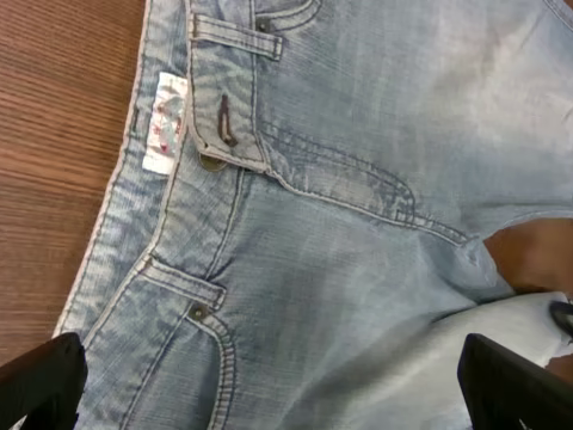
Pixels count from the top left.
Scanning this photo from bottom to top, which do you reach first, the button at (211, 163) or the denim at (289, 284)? the denim
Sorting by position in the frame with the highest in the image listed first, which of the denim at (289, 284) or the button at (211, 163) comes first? the button
